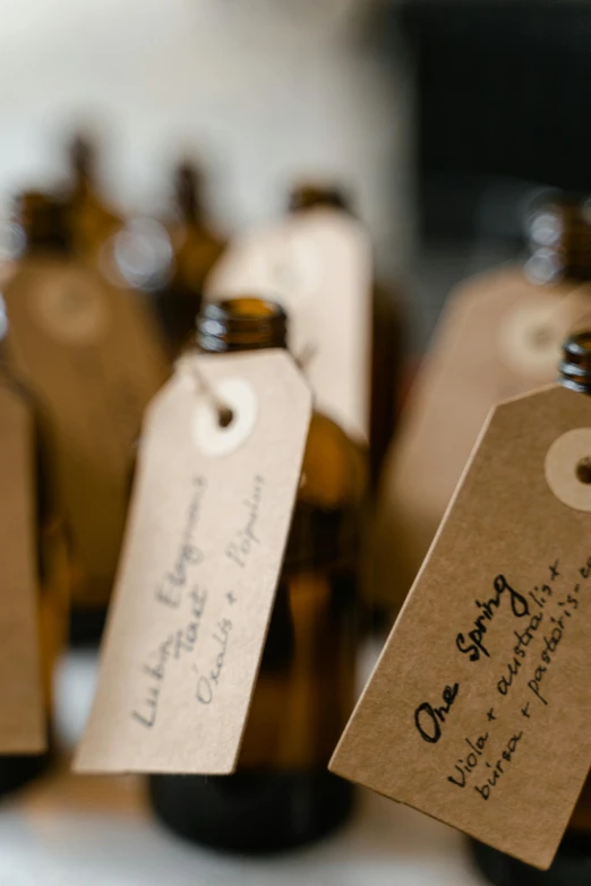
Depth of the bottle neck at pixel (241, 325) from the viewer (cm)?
31.7 cm.

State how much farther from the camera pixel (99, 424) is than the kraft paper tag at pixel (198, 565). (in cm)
8.9 cm.

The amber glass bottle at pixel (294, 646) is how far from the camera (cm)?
32.9 cm.

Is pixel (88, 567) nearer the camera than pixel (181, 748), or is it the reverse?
Pixel (181, 748).

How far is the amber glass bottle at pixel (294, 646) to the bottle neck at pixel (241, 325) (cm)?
6.9 cm.

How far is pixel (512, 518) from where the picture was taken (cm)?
28.8 cm.

